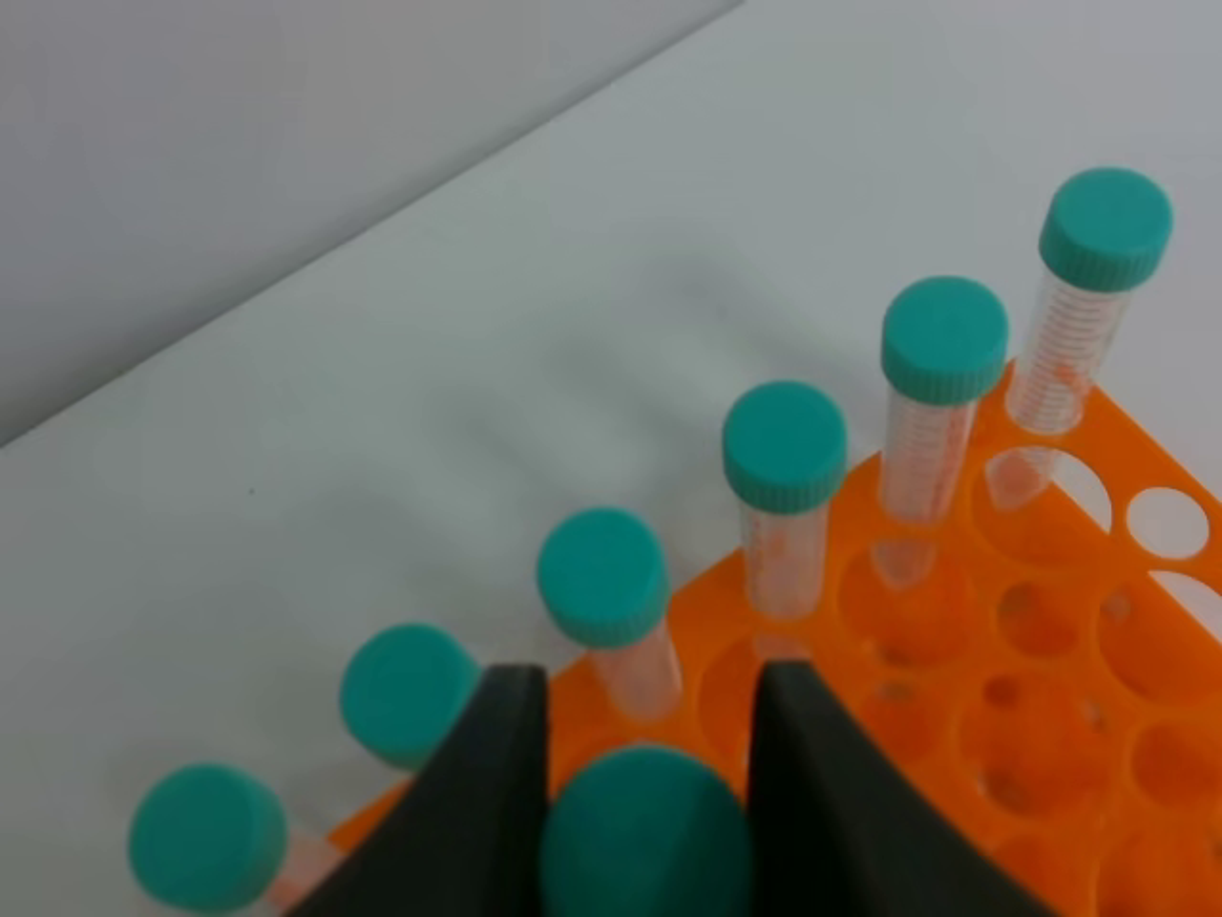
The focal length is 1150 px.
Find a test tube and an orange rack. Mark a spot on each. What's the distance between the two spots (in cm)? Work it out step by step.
Test tube: at (644, 837), depth ≈ 10.8 cm
Orange rack: at (1070, 709), depth ≈ 25.0 cm
Difference in the image plane ≈ 9.6 cm
Depth difference = 25.0 - 10.8 = 14.2 cm
Total distance = sqrt(difference in the image plane^2 + depth difference^2) = sqrt(9.6^2 + 14.2^2) = 17.1 cm
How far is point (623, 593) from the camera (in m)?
0.19
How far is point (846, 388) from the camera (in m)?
0.35
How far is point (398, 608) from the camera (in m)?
0.33
